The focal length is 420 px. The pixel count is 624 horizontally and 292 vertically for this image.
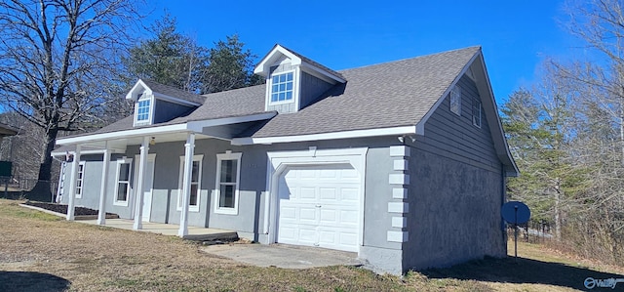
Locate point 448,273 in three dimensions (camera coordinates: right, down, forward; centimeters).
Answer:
(302, 281, 933)

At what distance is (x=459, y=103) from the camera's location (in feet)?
38.1

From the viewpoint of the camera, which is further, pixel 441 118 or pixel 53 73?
pixel 53 73

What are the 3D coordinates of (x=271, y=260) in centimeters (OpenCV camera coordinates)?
(-78, 220, 817)

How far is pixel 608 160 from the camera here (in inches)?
614

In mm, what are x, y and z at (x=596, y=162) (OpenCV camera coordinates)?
(10761, 628, 16031)

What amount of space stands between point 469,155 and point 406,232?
470cm

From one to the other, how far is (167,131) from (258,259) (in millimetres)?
4219

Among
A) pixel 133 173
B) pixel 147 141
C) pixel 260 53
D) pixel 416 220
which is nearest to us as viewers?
pixel 416 220

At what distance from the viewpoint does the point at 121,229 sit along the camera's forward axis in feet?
36.5

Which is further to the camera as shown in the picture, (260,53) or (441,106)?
(260,53)

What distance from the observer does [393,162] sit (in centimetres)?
845

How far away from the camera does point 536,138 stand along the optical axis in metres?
24.8

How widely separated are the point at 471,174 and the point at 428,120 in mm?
3274

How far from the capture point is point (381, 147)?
28.5 ft

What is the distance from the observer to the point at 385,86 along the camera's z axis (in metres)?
11.1

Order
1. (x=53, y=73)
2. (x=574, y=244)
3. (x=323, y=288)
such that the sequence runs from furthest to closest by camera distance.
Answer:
(x=53, y=73) > (x=574, y=244) > (x=323, y=288)

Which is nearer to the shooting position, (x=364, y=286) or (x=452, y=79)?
(x=364, y=286)

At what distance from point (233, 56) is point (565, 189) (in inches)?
858

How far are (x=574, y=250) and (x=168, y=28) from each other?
27519 mm

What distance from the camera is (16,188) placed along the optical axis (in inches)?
1259

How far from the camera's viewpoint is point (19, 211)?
1391 cm

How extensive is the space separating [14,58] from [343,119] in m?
18.7
